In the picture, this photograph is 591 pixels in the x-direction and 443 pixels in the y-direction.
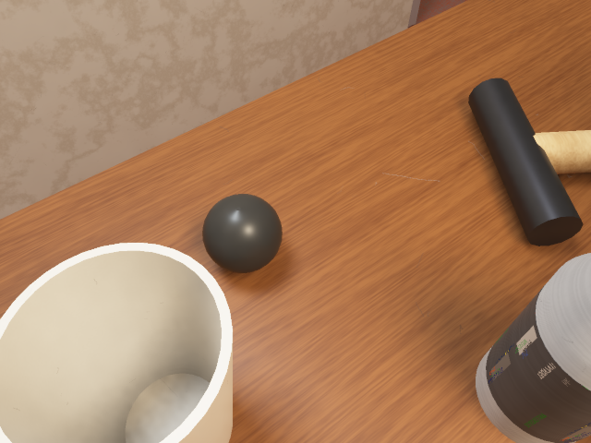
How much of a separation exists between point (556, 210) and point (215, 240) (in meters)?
0.17

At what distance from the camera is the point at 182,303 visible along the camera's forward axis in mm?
166

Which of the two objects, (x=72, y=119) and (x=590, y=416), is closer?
(x=590, y=416)

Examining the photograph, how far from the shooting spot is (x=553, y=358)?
14.9 centimetres

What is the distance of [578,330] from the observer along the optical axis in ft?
0.45

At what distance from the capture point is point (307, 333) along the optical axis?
0.23 meters

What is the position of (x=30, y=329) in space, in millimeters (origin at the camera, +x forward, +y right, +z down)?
(142, -80, 33)

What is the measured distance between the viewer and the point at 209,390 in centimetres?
12.3

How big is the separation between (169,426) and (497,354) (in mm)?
138

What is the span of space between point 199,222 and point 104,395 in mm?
108

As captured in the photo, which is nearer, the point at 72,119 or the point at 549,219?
the point at 549,219

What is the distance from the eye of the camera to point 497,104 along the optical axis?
0.29m

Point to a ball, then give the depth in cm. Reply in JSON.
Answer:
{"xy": [242, 233], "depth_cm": 21.7}

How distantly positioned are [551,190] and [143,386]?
220 millimetres

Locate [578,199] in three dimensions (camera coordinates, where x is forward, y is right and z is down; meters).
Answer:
(0.274, 0.164, -0.013)

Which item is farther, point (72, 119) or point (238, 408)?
point (72, 119)

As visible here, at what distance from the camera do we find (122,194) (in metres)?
0.28

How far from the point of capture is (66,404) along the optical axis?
15.8 centimetres
